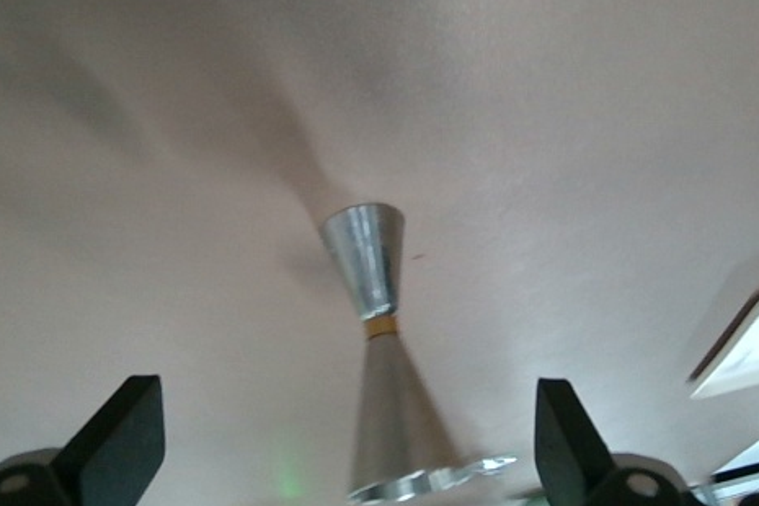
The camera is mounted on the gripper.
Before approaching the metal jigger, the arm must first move 17 mm right and 44 mm down.
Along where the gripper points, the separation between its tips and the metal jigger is 57 mm.
